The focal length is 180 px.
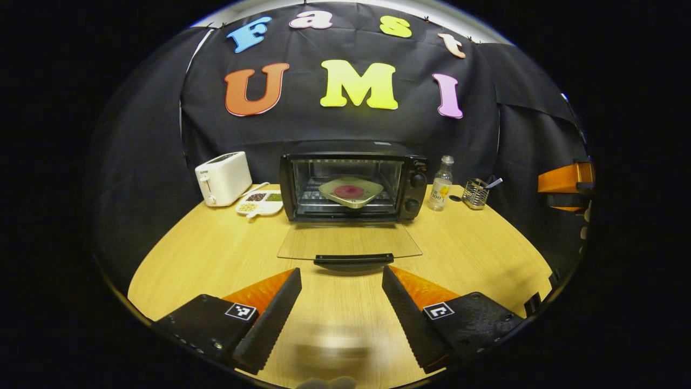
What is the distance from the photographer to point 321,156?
341 mm

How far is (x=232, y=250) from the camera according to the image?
0.309 meters

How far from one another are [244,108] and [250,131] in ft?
0.406

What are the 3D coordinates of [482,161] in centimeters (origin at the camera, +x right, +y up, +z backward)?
(81.5, 24.1, -74.7)

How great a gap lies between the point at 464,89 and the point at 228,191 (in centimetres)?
116.8

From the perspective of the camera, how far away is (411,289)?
98mm

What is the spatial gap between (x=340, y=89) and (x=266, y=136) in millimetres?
375

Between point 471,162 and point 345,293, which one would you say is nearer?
point 345,293

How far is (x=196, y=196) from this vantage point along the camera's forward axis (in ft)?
2.009

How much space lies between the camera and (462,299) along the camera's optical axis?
0.066 m

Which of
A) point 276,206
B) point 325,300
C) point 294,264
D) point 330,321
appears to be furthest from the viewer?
point 276,206

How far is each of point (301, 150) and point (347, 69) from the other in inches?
20.60

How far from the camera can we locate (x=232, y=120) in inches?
21.70

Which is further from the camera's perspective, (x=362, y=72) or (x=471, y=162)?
(x=471, y=162)

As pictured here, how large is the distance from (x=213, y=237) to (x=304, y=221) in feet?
0.815

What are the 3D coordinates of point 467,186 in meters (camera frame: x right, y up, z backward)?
(0.462, 0.050, -0.523)

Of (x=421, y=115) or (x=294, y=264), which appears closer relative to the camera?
(x=294, y=264)

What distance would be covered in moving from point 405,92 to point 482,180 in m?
0.736

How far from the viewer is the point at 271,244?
345 millimetres

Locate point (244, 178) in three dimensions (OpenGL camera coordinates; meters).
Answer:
(-0.365, 0.083, -0.554)

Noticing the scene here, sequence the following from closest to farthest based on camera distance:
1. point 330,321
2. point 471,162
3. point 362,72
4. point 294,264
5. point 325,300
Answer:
point 330,321, point 325,300, point 294,264, point 362,72, point 471,162

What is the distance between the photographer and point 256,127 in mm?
593

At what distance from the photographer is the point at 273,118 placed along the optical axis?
0.590 meters
